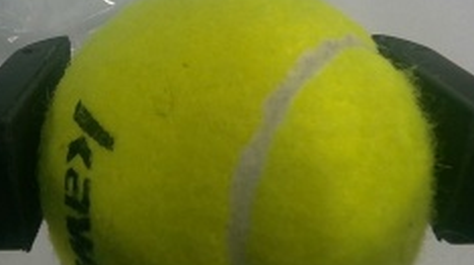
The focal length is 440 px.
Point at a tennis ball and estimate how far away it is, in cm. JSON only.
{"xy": [238, 160], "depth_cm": 5.7}
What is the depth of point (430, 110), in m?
0.081
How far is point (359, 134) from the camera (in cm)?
6.1
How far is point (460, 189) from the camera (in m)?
0.074
